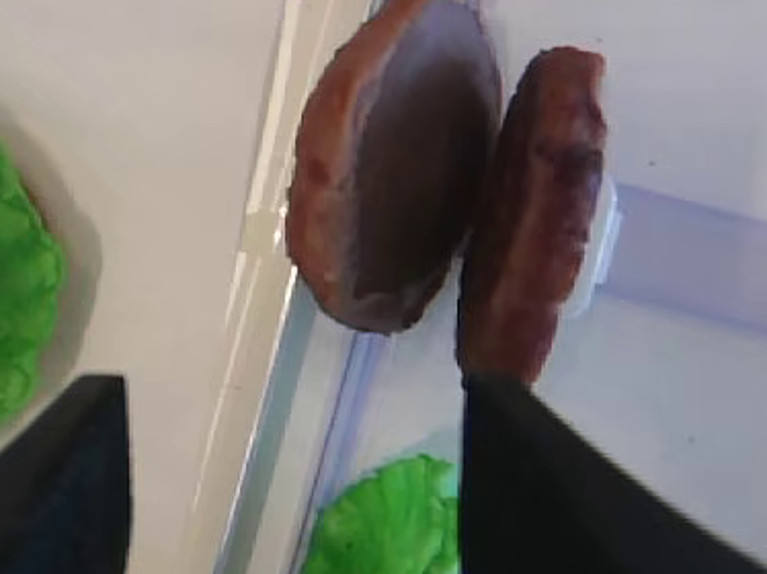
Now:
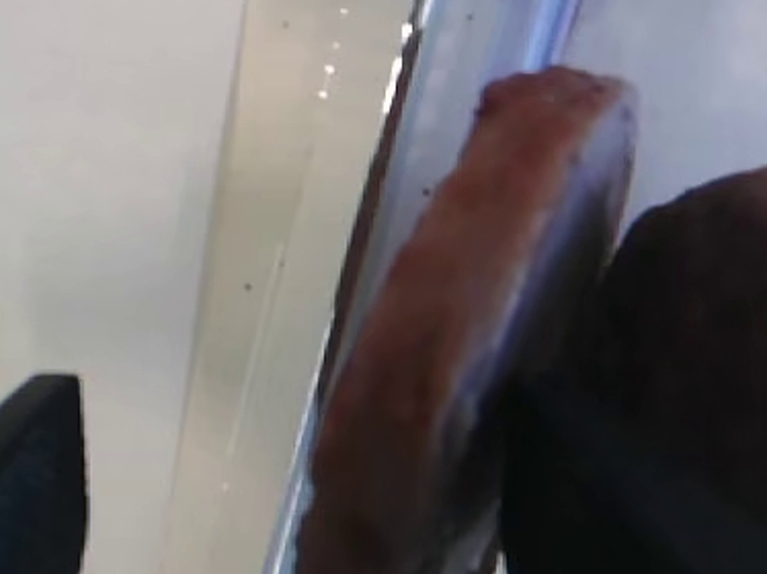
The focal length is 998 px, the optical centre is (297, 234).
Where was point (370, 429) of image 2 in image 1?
[319, 114]
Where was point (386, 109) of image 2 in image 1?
hidden
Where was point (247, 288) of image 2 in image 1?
[280, 163]
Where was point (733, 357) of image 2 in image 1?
[518, 127]
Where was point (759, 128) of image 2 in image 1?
hidden
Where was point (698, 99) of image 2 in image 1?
hidden
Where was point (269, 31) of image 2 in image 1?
[299, 8]
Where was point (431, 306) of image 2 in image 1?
[350, 61]
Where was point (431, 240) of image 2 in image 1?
[354, 39]
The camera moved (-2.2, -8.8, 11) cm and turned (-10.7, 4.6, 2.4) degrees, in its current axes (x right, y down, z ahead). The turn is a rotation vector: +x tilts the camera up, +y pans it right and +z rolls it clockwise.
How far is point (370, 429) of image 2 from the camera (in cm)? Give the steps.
In image 1: (319, 114)
Lens distortion: small
With the camera's turn undone = (319, 114) rotated by (10.7, -4.6, -2.4) degrees = (229, -81)
Parallax in y = -81 - 429 = -510 px
Pixels from centre = -81 - 234 = -315 px
Depth = (focal length * move down - pixels from centre * move ahead) / parallax = (998 * (-8.8) - (-315) * 11) / (-510) = (-8782.4 - (-3465)) / (-510) = -5317.4 / (-510) = 10.4 cm
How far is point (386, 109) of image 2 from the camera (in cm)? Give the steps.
In image 1: hidden, so can't triangulate
Estimated depth: about 17.9 cm
